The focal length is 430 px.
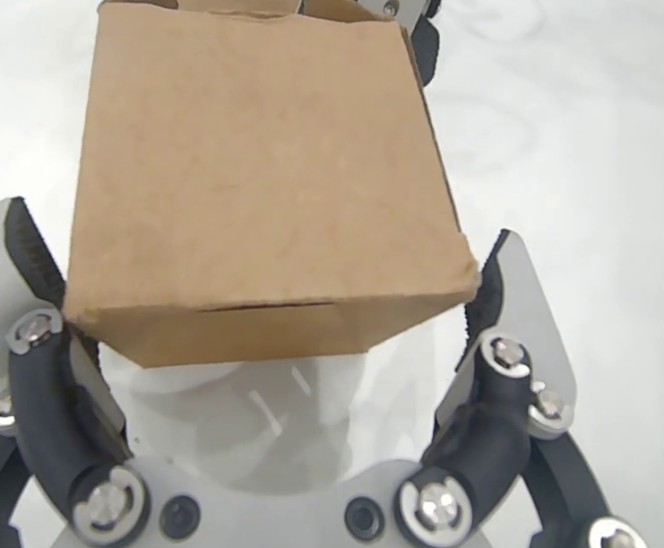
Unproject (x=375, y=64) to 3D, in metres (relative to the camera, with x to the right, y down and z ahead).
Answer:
(0.012, -0.056, 0.110)

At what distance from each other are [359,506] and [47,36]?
0.227m

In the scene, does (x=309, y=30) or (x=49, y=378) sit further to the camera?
(x=309, y=30)

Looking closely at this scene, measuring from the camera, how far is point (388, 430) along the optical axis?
160 millimetres

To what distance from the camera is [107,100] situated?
84 millimetres

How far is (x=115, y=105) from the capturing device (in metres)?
0.084

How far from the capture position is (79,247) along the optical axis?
0.243 feet

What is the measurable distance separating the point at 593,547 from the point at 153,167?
99 mm

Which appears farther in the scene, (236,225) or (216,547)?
(236,225)

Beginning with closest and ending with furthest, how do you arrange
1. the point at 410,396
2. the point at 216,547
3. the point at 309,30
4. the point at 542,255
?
the point at 216,547
the point at 309,30
the point at 410,396
the point at 542,255

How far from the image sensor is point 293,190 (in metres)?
0.091

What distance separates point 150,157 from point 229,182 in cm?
1.7

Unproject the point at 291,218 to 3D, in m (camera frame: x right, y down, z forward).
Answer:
(-0.008, -0.011, 0.089)

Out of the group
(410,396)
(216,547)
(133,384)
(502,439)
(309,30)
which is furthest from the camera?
(410,396)

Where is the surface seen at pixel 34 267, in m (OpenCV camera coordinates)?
(-0.064, -0.001, 0.085)

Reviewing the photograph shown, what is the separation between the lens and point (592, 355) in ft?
0.629

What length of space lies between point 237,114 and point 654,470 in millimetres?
203

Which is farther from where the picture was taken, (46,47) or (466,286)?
(46,47)

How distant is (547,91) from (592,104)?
2.9 centimetres

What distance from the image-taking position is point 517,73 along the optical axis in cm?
24.0

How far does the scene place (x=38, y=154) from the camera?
15.6 centimetres

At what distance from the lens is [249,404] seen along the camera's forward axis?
0.150m

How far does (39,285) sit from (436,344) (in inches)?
5.43
